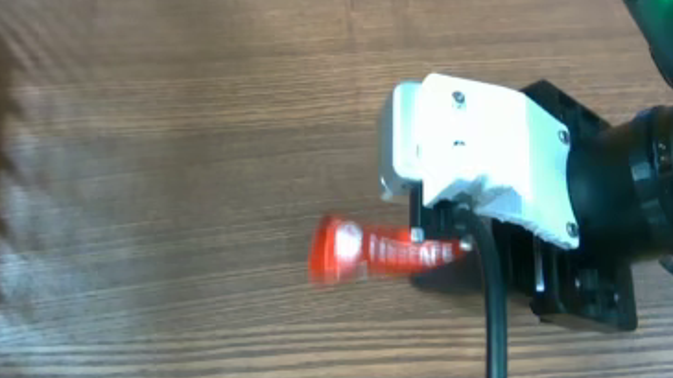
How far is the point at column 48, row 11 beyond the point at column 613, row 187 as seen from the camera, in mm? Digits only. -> 164
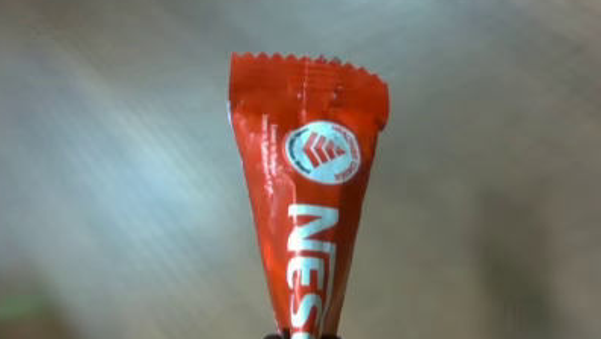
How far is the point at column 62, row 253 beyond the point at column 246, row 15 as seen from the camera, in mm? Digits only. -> 64
